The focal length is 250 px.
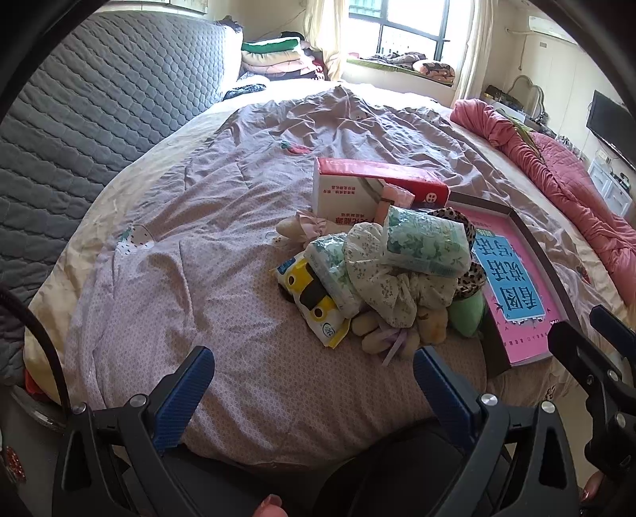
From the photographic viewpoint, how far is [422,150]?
545mm

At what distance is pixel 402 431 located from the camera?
0.603 ft

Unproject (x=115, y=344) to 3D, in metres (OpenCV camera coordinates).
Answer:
(-0.208, 0.068, 0.183)

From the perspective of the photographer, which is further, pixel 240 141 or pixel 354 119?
pixel 354 119

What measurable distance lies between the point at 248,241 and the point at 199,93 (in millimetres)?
951

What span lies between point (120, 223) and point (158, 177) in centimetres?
14.1

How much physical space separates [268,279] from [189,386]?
0.18 meters

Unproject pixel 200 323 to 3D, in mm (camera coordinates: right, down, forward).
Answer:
(-112, 45, 217)

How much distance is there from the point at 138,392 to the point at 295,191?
0.34 meters

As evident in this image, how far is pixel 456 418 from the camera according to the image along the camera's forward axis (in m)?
0.07

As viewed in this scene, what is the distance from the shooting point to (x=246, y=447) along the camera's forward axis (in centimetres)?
16.7

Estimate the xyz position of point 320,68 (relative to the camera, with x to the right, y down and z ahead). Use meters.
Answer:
(0.047, -1.929, 1.627)

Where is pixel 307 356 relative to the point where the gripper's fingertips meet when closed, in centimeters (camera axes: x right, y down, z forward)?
(-0.7, 3.5, 8.0)

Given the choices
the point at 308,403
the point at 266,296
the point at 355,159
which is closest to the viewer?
the point at 308,403

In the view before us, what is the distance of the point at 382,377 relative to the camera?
20.3cm

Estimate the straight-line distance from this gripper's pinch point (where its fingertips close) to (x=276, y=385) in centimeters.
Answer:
9.0

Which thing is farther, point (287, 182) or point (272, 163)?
point (272, 163)

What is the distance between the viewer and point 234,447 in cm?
16.5

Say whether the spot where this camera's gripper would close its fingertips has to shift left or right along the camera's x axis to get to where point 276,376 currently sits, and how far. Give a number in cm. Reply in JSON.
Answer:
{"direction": "left", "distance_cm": 3.3}

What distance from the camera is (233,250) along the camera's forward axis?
268 mm

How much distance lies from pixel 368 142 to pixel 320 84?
3.646 ft

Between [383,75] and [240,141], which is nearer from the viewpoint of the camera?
[240,141]

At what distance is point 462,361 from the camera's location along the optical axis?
0.21m

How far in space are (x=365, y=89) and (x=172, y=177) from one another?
1.37 metres

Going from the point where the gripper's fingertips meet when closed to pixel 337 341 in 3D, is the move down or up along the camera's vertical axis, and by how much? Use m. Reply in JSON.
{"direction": "down", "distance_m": 0.021}

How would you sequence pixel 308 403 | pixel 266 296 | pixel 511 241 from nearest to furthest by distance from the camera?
1. pixel 308 403
2. pixel 266 296
3. pixel 511 241

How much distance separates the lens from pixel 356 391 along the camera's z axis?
7.73 inches
